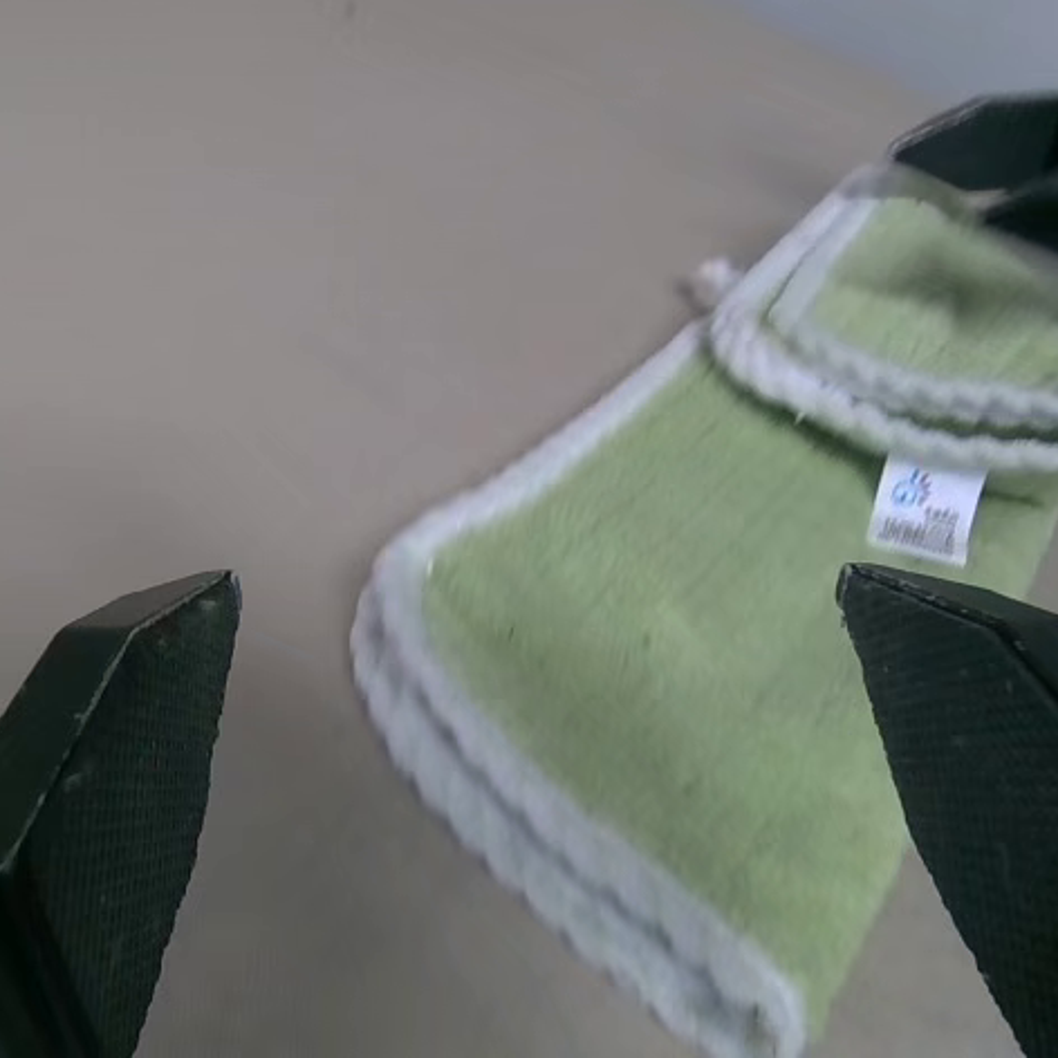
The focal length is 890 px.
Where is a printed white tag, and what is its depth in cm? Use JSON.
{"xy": [922, 518], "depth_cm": 22.3}
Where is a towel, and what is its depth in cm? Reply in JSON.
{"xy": [608, 675], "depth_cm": 18.1}
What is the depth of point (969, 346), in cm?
25.9
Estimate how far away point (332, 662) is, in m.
0.17
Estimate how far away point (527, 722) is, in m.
0.17
